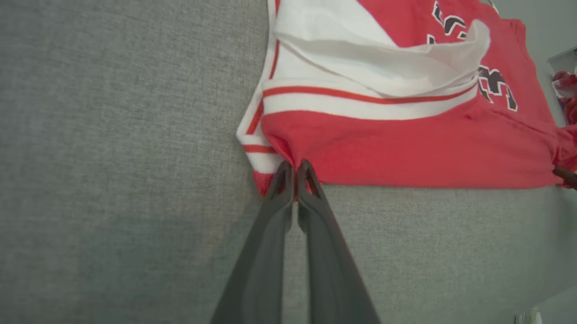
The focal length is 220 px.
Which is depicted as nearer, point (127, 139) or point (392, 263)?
point (127, 139)

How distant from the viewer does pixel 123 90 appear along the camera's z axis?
0.087m

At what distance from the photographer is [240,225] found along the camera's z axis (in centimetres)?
9.7

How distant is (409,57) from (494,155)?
0.399 feet

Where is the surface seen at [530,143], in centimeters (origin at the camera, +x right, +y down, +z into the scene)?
(23.8, -1.2, 20.3)

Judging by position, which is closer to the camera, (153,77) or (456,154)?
(153,77)

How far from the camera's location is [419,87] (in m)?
0.150

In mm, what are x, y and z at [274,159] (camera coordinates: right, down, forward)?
(-7, 2, 106)

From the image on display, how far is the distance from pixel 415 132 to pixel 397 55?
5.2 centimetres

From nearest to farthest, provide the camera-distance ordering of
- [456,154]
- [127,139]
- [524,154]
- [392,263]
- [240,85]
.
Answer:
[127,139] < [240,85] < [392,263] < [456,154] < [524,154]

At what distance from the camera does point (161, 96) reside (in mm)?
92

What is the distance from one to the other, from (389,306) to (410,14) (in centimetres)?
20.0

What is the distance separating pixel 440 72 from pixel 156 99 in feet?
0.592

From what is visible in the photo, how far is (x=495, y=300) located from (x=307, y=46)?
24.4 centimetres

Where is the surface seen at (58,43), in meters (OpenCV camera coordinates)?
(-0.089, -0.044, 0.080)

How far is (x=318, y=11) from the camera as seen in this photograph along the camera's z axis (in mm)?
125

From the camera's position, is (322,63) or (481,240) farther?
(481,240)

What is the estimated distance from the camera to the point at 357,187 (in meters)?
0.125

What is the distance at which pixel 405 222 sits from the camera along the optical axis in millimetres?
135

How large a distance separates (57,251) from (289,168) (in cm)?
9.0

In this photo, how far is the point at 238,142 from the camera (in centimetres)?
10.2

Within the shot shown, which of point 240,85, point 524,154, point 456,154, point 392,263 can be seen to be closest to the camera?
point 240,85

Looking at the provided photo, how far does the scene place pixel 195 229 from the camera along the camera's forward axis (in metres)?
0.090
